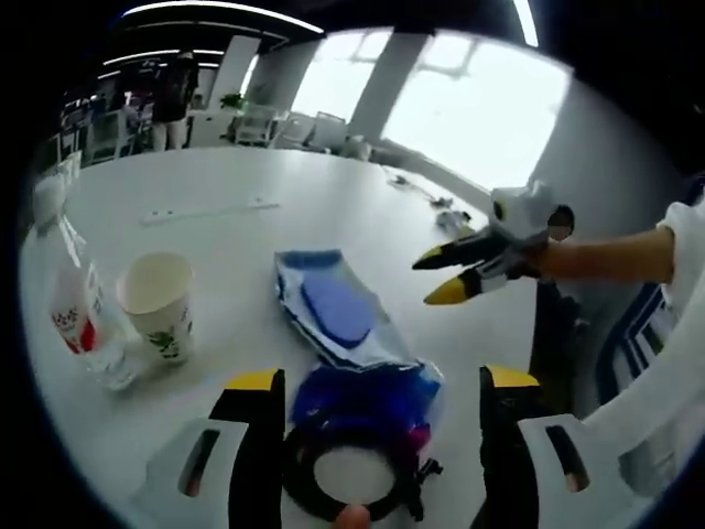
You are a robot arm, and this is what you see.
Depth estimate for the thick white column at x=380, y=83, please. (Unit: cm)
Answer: 224.5 centimeters
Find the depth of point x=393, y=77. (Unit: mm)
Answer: 2126 millimeters
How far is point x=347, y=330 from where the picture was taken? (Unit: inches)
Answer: 9.2 inches
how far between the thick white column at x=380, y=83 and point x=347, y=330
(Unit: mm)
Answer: 3161 millimeters
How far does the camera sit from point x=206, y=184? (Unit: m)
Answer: 0.415 meters
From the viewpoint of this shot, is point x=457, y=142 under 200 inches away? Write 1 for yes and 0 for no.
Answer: 1
